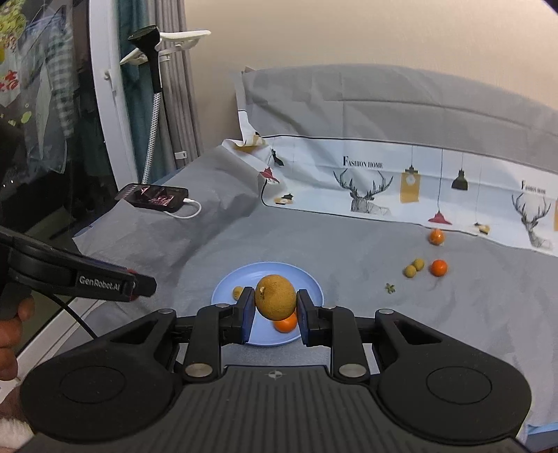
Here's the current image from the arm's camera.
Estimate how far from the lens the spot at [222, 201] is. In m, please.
Looks like 0.60 m.
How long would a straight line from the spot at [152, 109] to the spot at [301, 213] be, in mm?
It comes to 648 mm.
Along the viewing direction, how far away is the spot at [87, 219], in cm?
Approximately 187 cm.
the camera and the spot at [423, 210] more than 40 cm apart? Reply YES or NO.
YES
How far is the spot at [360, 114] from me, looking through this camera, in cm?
It's roughly 71 cm from the lens.
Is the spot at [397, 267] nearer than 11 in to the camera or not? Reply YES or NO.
NO
